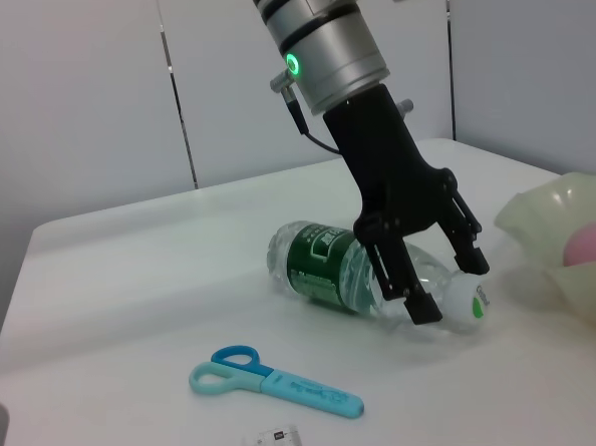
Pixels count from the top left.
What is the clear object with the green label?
It is a plastic bottle lying on its side.
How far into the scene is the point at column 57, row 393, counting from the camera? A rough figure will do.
42 cm.
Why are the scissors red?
The scissors aren't red; they are blue.
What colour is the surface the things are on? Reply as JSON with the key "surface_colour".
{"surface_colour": "white"}
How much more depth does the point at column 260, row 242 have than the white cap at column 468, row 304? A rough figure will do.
24 cm.
